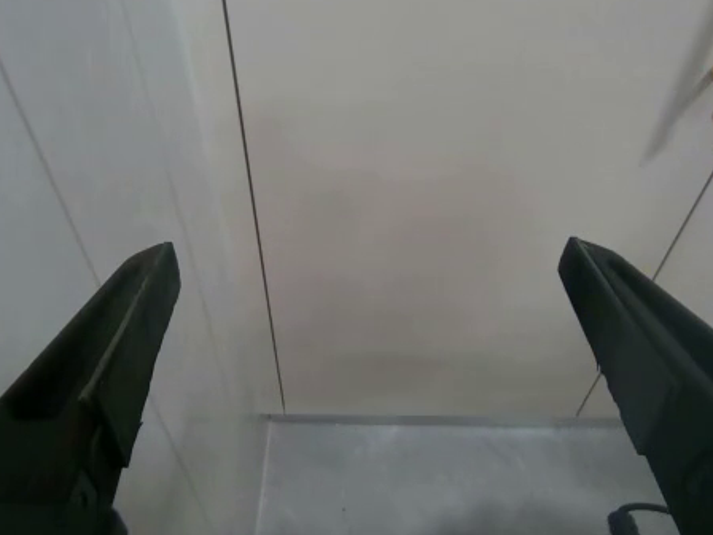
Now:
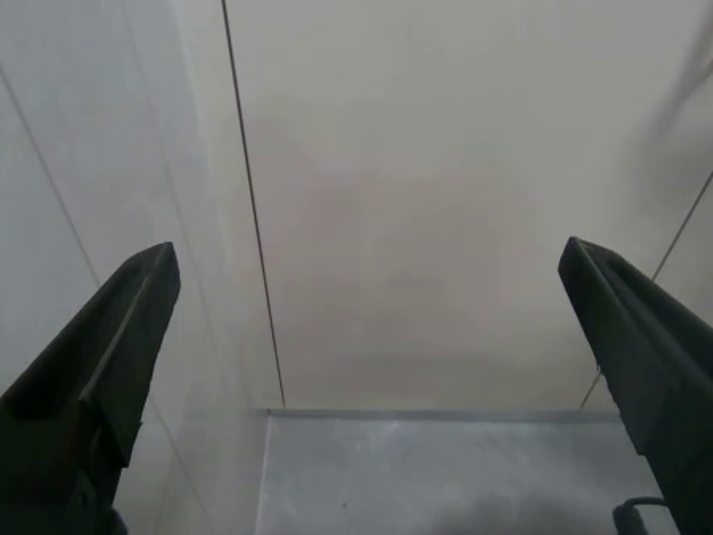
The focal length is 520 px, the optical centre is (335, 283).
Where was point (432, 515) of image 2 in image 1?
[430, 519]
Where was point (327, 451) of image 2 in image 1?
[326, 455]
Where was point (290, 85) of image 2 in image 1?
[292, 98]
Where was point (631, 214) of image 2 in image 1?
[626, 224]
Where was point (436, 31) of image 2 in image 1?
[435, 46]
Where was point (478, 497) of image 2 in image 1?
[476, 502]
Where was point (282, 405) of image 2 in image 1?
[282, 410]
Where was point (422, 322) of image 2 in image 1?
[421, 329]
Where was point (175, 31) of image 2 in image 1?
[180, 45]
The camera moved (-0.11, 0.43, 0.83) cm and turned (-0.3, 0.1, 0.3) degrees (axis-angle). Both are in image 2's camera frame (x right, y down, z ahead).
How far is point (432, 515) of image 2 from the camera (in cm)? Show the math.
Same point in image 1: (430, 519)
Lens distortion: small
Without the rotation = (430, 519) rotated by (0.3, -0.1, -0.3) degrees = (430, 515)
Shift in x = 430 - 432 = -2 px, too small to triangulate
Depth by eye ≈ 70.4 cm
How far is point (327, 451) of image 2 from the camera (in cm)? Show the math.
Same point in image 1: (326, 455)
Lens distortion: small
Without the rotation = (326, 455) rotated by (0.3, -0.1, -0.3) degrees = (326, 452)
Shift in x = 326 - 327 = -1 px, too small to triangulate
Depth by eye ≈ 75.4 cm
